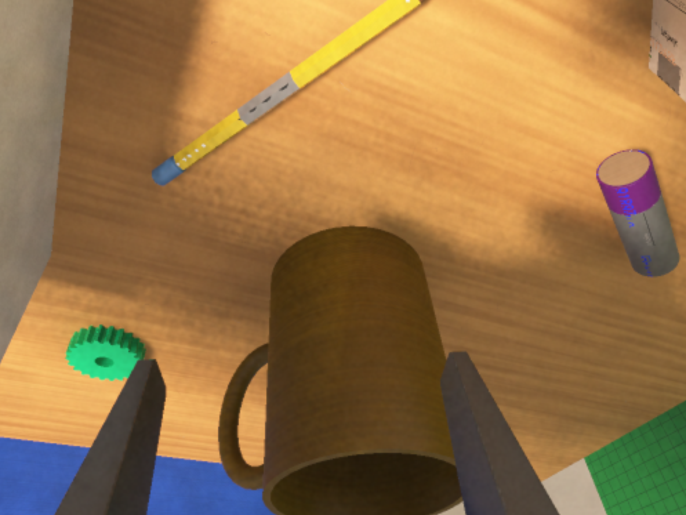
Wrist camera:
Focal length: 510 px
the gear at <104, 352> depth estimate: 28 centimetres.
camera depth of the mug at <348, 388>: 18 centimetres.
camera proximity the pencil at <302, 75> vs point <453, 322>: The pencil at <302, 75>.
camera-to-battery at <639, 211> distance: 22 centimetres.
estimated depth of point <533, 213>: 25 centimetres.
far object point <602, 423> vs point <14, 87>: Point <602, 423>.
